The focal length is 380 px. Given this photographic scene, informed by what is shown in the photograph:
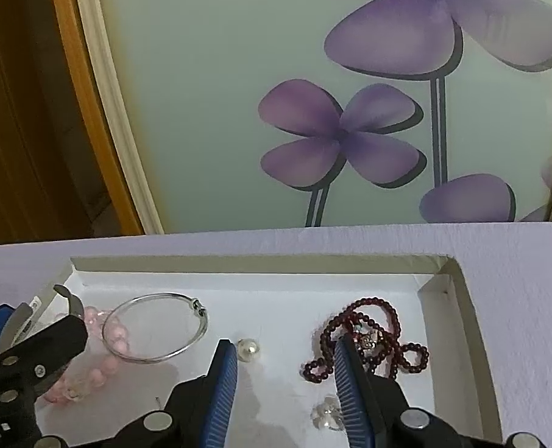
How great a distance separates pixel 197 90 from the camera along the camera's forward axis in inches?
23.34

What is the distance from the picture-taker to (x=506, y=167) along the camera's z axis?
57.8cm

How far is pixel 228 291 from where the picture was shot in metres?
0.256

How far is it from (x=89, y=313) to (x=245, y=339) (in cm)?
12.1

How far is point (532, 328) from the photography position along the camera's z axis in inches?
7.38

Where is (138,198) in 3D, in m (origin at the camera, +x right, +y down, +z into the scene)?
(-0.270, -0.053, 0.705)

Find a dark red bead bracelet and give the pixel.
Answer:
[373, 316]

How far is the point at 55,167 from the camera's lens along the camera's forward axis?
166.5 centimetres

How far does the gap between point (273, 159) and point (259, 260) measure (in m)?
0.418

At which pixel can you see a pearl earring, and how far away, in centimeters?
(248, 348), 20.8 centimeters

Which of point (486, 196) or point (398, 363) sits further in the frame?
point (486, 196)

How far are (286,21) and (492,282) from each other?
1.543 feet

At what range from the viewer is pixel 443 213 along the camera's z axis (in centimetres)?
65.1

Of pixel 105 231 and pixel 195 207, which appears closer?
pixel 195 207

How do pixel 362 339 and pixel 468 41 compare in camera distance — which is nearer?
pixel 362 339

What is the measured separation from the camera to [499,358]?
0.579ft

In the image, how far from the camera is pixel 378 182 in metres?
0.641

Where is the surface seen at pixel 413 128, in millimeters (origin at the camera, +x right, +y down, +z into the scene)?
(224, -160, 576)

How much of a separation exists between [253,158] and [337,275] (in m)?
0.443
